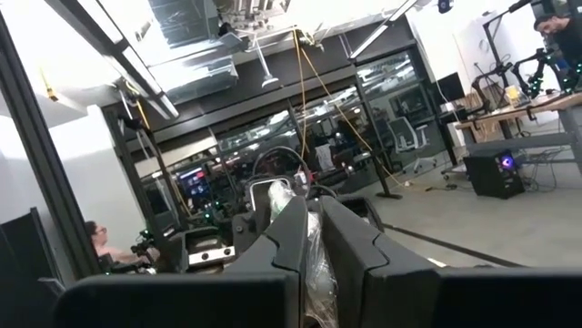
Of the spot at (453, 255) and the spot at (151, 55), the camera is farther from the spot at (151, 55).
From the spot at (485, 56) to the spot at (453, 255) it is 2.8 meters.
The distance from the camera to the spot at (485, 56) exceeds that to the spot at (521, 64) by 0.7 meters.
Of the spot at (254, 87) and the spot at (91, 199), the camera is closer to the spot at (91, 199).
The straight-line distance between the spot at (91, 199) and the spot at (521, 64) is 4.9 meters.
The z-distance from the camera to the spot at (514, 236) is 2.4 meters.
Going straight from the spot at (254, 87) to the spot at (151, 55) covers 1.8 meters.
